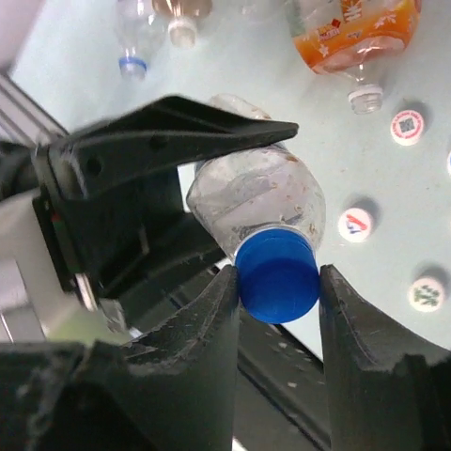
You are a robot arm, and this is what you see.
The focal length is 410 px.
Which side of the orange bottle at column 349, row 33, right or left from the camera's view, is farther from the blue cap at column 274, row 258 for a hand to reach in?
right
With x increasing rightward, is the step dx from the orange bottle at column 349, row 33 to the image centre positive?
no
